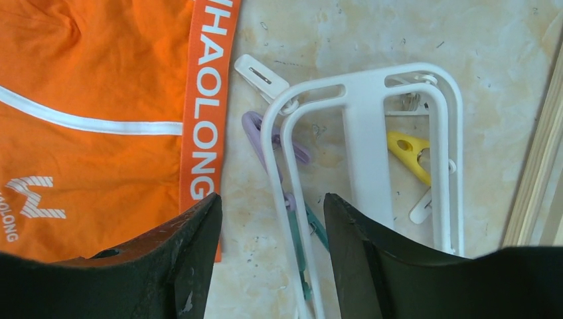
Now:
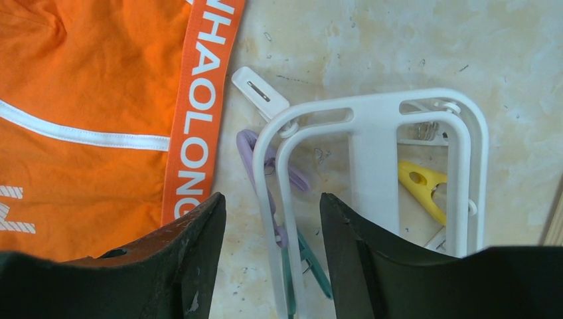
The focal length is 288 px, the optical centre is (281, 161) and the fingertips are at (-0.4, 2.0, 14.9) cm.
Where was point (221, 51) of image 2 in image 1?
[223, 41]
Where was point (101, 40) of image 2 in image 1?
[116, 38]
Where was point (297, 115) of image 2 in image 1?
[296, 94]
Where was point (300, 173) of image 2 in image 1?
[302, 146]
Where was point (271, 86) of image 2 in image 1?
[271, 70]
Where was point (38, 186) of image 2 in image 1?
[67, 174]
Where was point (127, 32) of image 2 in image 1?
[137, 29]
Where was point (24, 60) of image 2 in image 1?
[44, 59]
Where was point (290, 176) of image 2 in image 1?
[294, 150]
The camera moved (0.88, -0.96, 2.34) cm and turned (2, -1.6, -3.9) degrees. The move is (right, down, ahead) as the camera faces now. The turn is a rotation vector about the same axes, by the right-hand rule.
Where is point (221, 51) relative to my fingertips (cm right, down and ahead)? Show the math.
In image 1: (223, 41)
Lens distortion: small
With the camera's turn undone = (223, 41) rotated by (-2, 1.6, 3.9) degrees = (240, 50)
Shift in x = 240 - 221 = 19 px
Pixels from centre = 240 - 281 = -41 px
Depth = (focal length * move right - pixels from centre * move ahead) / shift = (288 * 0.88 - (-41) * 2.34) / 19 = (253.44 - (-95.94)) / 19 = 349.38 / 19 = 18.4 cm
Right of the camera = (x - centre x) * depth / focal length = (221 - 281) * 18.4 / 288 = -3.8 cm
Down from the camera = (y - centre y) * depth / focal length = (51 - 161) * 18.4 / 288 = -7.0 cm
From the fingertips = (right, down, depth) - fingertips = (-3.8, -7.0, 18.4) - (-0.4, 2.0, 14.9) = (-3.4, -9.0, 3.5) cm
If I closed now, would that point be between the fingertips? no
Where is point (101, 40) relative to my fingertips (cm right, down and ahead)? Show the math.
In image 1: (116, 38)
Lens distortion: small
With the camera's turn undone = (116, 38) rotated by (-2, 1.6, 3.9) degrees = (137, 41)
Shift in x = 137 - 101 = 36 px
Pixels from centre = 137 - 281 = -144 px
Depth = (focal length * move right - pixels from centre * move ahead) / shift = (288 * 0.88 - (-144) * 2.34) / 36 = (253.44 - (-336.96)) / 36 = 590.4 / 36 = 16.4 cm
Right of the camera: about -10.4 cm
Down from the camera: about -7.0 cm
From the fingertips = (right, down, depth) - fingertips = (-10.4, -7.0, 16.4) - (-0.4, 2.0, 14.9) = (-10.0, -9.0, 1.5) cm
If I closed now, would that point be between the fingertips? no
